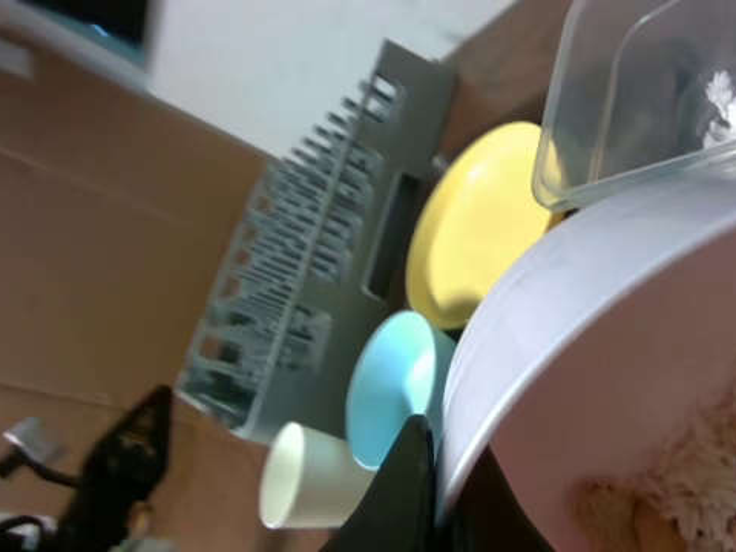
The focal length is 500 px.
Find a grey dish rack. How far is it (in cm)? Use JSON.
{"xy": [296, 301], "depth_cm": 48.2}
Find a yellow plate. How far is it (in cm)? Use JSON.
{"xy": [485, 220], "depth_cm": 43.0}
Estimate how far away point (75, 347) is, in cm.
90.2
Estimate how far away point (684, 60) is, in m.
0.271
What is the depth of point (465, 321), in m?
0.395
